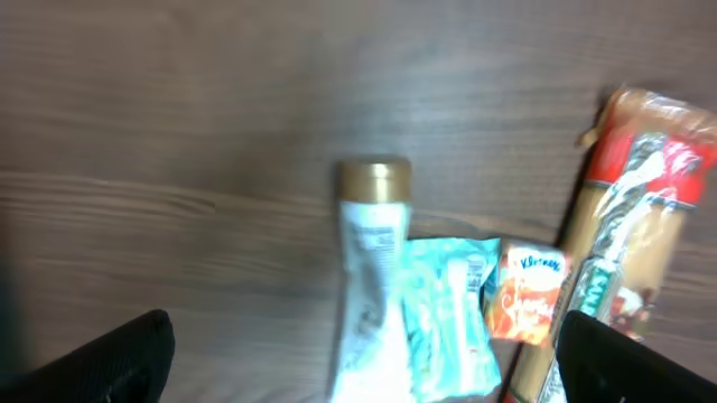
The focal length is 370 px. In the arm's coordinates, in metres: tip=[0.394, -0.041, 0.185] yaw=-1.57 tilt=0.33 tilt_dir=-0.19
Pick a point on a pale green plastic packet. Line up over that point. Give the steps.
Pale green plastic packet: pixel (452, 263)
Going straight down, the gripper lands at: (343, 225)
Gap right in the image: about 0.080 m
Gap up in the image: about -0.033 m
Image right, in the arm's axes = (cos(yaw), sin(yaw)) = (cos(-1.57), sin(-1.57)) = (0.001, -1.000)
Image up, in the arm's axes = (-sin(yaw), cos(yaw)) = (1.000, 0.001)
Move = gap right * image right + gap up * image up = 0.080 * (0.001, -1.000) + (-0.033) * (1.000, 0.001) = (-0.033, -0.080) m
Target = tip + move = (0.394, -0.041) + (-0.033, -0.080) = (0.361, -0.121) m
Length of the move = sqrt((-0.033)^2 + (-0.080)^2) = 0.087 m
Lined up to begin with (within 0.02 m)? 0.087 >= 0.02, so no
